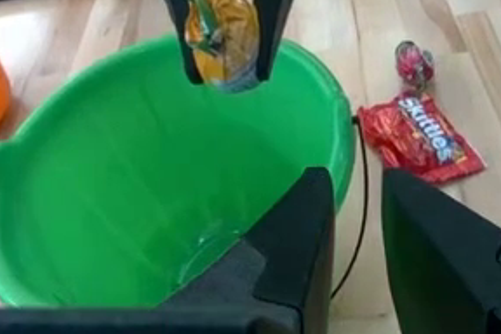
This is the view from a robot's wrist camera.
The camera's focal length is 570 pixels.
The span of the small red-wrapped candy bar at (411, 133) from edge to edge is 7 cm.
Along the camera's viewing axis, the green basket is 33 cm out.
